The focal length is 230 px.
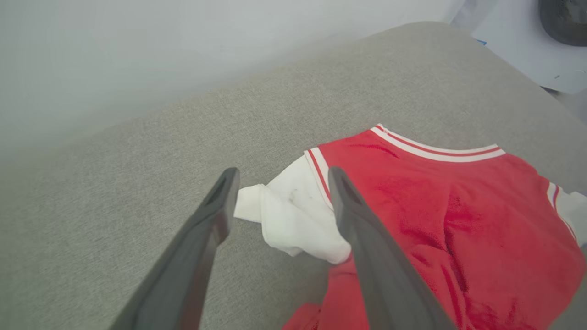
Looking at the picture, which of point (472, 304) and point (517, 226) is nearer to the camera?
point (472, 304)

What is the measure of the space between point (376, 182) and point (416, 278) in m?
0.19

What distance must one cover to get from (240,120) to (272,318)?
21.6cm

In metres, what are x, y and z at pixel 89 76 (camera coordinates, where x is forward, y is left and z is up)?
(0.362, 0.336, 0.136)

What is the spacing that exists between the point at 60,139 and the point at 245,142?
0.41 m

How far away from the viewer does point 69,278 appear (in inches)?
7.32

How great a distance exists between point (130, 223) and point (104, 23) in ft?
1.02

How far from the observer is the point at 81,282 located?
0.18m

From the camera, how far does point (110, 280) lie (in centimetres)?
18.7

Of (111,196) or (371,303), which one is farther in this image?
(111,196)

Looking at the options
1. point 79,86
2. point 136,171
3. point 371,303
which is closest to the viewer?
point 371,303

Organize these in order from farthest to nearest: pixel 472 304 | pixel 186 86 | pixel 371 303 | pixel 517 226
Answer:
pixel 186 86 > pixel 517 226 > pixel 472 304 > pixel 371 303

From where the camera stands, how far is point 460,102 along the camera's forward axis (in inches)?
13.14

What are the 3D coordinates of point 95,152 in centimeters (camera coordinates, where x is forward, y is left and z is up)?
(26.0, 23.2, 0.6)

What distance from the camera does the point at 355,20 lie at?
604 millimetres

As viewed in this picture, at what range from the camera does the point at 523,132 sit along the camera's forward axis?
0.32 m

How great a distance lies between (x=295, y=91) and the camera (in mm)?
325

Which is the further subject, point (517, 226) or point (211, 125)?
point (211, 125)

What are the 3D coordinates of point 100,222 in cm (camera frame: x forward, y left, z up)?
(21.3, 18.5, -6.4)

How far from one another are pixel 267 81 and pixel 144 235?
0.25 m

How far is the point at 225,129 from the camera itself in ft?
0.92

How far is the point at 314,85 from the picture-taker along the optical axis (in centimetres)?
33.6

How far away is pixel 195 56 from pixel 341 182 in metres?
0.46
